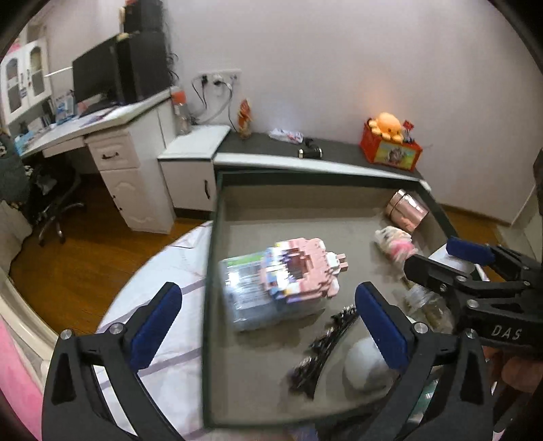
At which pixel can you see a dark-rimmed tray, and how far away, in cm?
(209, 271), 14.8 cm

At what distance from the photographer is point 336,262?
0.147m

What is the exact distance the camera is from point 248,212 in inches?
10.01

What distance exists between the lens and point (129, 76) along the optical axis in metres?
0.635

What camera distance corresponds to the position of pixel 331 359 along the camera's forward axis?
0.475 ft

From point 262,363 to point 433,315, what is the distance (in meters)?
0.177

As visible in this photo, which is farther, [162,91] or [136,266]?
[136,266]

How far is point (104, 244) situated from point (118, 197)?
396mm

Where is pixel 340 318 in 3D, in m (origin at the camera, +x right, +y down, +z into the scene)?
(0.064, 0.082, 0.159)

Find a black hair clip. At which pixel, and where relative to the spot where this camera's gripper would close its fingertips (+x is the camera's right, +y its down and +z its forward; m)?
[319, 349], offset (0.043, 0.067, 0.012)

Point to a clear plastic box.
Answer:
(244, 299)

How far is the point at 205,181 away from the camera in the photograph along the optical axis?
3.340 ft

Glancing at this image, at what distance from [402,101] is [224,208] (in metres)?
1.303

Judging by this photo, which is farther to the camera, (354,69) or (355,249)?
(354,69)

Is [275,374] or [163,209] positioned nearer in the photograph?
[275,374]

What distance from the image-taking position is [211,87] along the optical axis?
0.981m

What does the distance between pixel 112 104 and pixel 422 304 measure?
1.377 meters

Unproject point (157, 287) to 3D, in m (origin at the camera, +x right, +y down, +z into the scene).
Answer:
(-0.111, 0.066, 0.187)

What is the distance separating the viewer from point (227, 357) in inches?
5.69

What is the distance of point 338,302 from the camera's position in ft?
0.601
